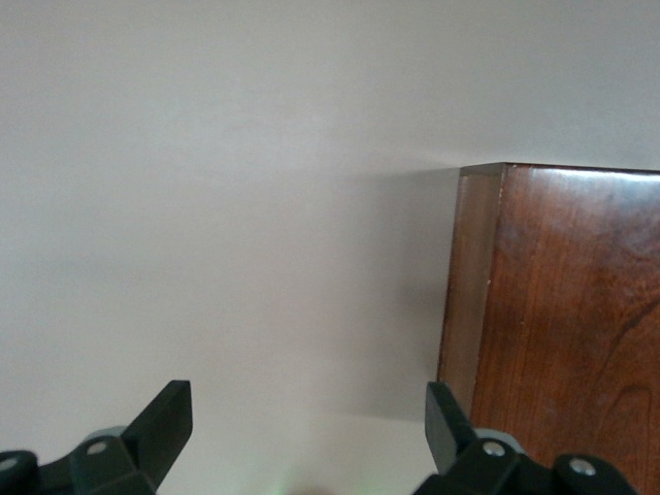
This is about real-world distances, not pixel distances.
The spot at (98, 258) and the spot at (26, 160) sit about 19.4 cm from each other.
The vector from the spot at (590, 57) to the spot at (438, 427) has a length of 58.9 cm.
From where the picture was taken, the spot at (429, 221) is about 58.7 cm away.
